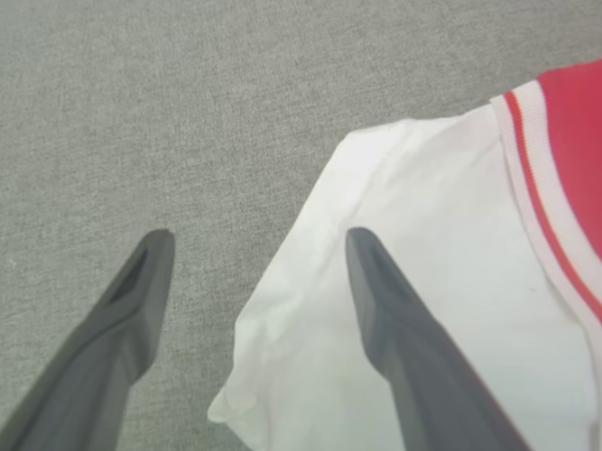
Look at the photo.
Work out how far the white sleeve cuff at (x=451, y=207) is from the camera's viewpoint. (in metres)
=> 0.16 metres
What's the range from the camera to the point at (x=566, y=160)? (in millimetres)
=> 159 millimetres
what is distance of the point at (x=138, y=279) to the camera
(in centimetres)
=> 9 centimetres
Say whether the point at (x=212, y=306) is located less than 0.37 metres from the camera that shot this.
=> Yes
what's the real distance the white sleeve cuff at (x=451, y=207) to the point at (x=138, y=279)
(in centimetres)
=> 12 centimetres
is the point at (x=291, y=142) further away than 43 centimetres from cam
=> No
